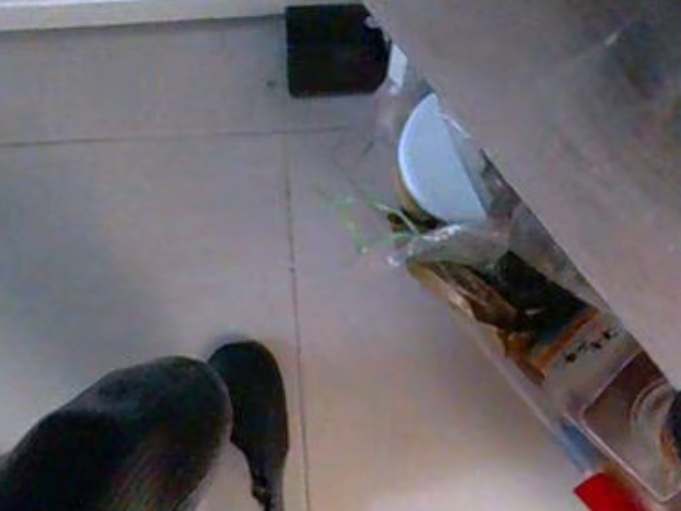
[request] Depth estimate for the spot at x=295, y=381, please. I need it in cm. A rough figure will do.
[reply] Depth: 61cm.
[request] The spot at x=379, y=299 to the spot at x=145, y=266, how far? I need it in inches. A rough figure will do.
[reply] Best guess: 8in.
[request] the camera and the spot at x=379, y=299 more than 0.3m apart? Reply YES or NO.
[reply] YES
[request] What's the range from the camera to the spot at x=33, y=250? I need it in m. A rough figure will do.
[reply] Roughly 0.62m.
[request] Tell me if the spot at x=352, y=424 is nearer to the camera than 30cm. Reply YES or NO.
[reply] NO
